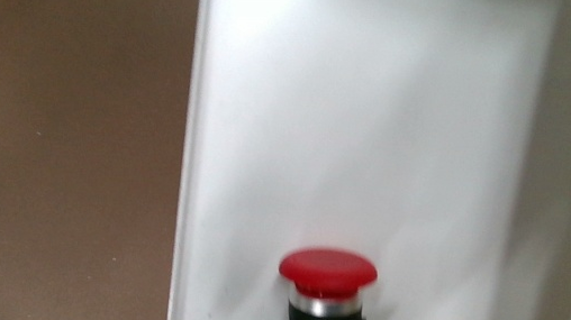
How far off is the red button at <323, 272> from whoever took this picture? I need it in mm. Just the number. 180
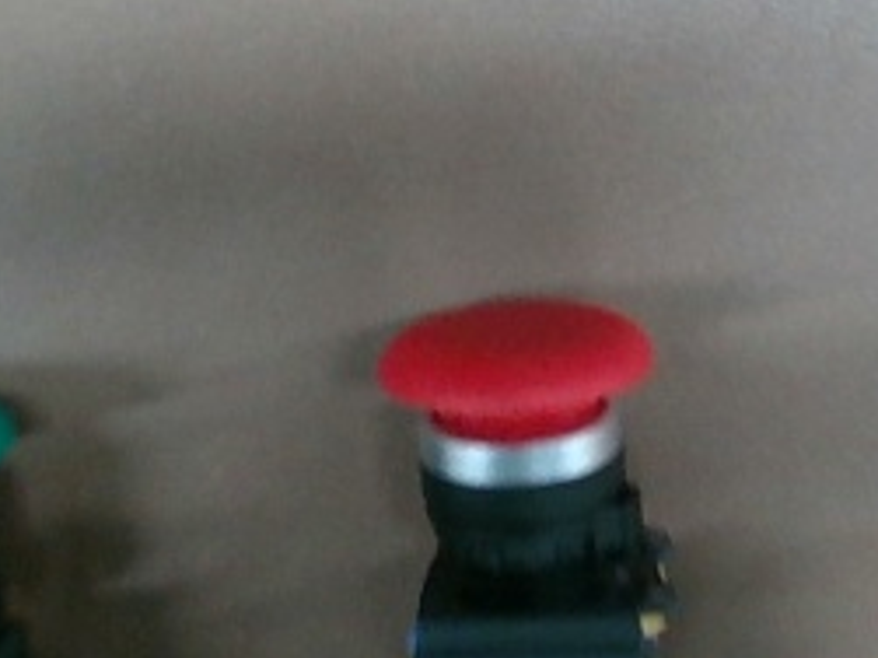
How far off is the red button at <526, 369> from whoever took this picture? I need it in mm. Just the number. 188
